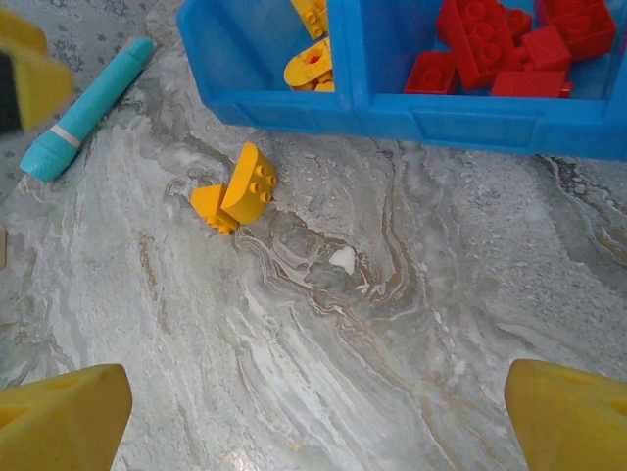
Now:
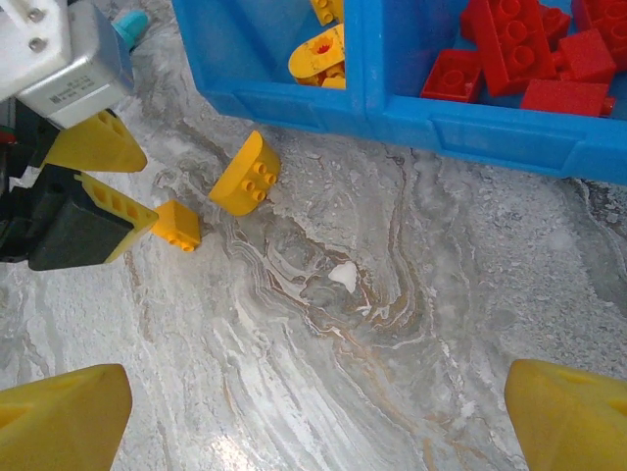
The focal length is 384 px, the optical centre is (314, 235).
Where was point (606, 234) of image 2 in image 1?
[575, 203]
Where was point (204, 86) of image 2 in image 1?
[208, 98]
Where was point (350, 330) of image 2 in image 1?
[350, 307]
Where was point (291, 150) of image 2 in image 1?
[290, 152]
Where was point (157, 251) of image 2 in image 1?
[171, 252]
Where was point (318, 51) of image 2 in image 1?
[310, 61]
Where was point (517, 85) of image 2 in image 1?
[487, 78]
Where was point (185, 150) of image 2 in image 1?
[193, 160]
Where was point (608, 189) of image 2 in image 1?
[575, 164]
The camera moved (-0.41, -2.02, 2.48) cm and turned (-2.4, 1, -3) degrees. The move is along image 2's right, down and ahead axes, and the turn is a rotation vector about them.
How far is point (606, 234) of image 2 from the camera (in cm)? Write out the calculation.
Same point in image 1: (575, 203)
Lens distortion: small
Without the rotation = (575, 203) rotated by (2.4, -1, 3) degrees = (568, 201)
Parallax in x = 568 - 606 = -38 px
Pixels from centre = 568 - 314 = 254 px
Depth = (focal length * move right - pixels from centre * move ahead) / parallax = (384 * (-0.41) - 254 * 2.48) / (-38) = (-157.44 - 629.92) / (-38) = -787.36 / (-38) = 20.7 cm
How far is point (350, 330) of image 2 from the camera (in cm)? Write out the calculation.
Same point in image 1: (350, 307)
Lens distortion: small
Without the rotation = (350, 307) rotated by (2.4, -1, 3) degrees = (340, 292)
Parallax in y = 292 - 330 = -38 px
Pixels from centre = 292 - 235 = 57 px
Depth = (focal length * move down - pixels from centre * move ahead) / parallax = (384 * (-2.02) - 57 * 2.48) / (-38) = (-775.68 - 141.36) / (-38) = -917.04 / (-38) = 24.1 cm
